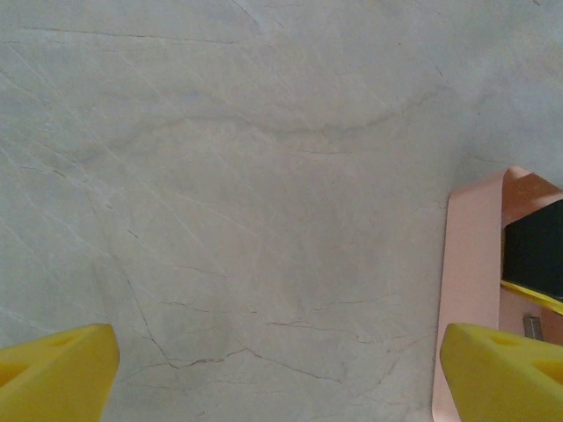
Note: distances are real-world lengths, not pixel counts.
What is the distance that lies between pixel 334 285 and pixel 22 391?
0.16 m

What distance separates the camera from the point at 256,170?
18.6 cm

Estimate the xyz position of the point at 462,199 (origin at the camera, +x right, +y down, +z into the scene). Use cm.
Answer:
(12.9, -0.9, 23.9)

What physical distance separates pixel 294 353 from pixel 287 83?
153 mm

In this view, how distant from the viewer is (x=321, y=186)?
204 mm

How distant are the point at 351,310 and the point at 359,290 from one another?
1.3cm

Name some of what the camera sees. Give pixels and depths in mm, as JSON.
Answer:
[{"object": "table", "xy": [219, 176], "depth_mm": 176}]

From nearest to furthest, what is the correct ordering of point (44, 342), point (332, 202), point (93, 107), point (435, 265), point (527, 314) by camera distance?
1. point (44, 342)
2. point (93, 107)
3. point (332, 202)
4. point (435, 265)
5. point (527, 314)

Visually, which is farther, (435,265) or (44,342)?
(435,265)

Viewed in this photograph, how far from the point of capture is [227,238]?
0.566 feet

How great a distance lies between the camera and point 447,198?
254mm

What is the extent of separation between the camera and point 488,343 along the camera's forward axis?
2.97 inches

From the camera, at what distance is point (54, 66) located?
0.15 m

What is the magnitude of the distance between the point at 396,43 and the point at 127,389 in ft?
0.91

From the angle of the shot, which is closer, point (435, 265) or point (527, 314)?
point (435, 265)

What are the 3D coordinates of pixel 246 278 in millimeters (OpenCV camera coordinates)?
(-15, 33, 173)

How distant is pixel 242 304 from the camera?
0.17m

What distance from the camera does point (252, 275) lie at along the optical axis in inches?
6.88
